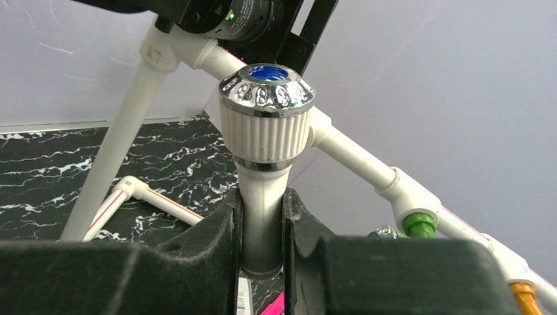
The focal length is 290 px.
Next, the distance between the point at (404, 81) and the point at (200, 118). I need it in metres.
About 0.614 m.
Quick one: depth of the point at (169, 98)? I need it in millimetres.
About 830 mm.
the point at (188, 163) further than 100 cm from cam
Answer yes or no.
No.
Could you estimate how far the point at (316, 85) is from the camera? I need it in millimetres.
About 801 mm.
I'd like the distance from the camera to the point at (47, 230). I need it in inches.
About 16.6 in.
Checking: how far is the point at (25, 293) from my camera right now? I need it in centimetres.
About 3.0 cm.
